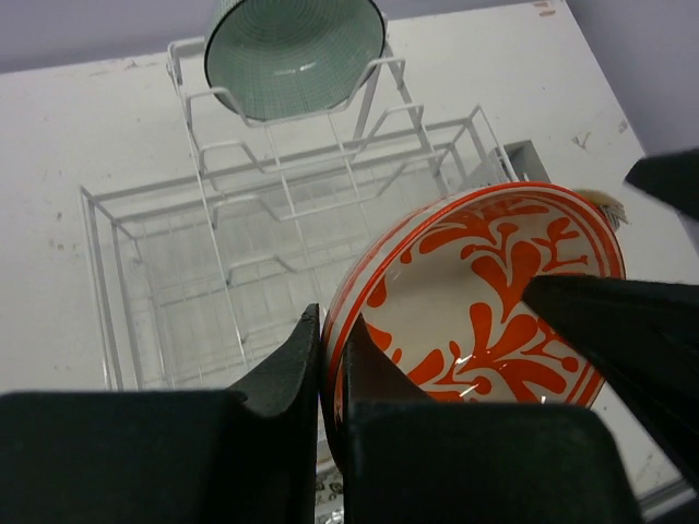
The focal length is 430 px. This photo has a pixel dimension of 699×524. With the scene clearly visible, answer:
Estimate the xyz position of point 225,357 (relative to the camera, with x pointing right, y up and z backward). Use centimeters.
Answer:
(-14.4, -10.1, -46.6)

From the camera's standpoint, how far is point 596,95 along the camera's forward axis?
0.649 meters

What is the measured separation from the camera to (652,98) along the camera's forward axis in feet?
2.129

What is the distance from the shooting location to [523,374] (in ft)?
0.569

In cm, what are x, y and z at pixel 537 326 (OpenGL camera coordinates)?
(7.4, -2.5, -17.2)

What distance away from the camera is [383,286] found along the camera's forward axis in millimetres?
165

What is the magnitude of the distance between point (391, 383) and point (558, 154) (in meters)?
0.623

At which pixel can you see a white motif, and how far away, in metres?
[481,296], 0.178 metres

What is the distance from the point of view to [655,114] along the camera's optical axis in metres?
0.649

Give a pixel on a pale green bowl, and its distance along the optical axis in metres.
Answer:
(296, 56), 0.286 metres

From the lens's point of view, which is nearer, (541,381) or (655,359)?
(655,359)

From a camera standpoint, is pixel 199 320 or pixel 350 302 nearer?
pixel 350 302

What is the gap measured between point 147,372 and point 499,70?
2.049 ft

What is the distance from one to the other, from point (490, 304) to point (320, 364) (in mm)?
90

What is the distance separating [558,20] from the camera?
2.232 feet

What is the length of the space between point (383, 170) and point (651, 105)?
17.62 inches

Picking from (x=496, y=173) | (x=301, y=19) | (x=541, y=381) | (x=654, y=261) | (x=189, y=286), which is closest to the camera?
(x=541, y=381)

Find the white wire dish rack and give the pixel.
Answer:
(143, 274)

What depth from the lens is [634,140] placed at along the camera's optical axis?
0.637 metres

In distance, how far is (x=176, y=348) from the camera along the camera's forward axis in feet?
1.511
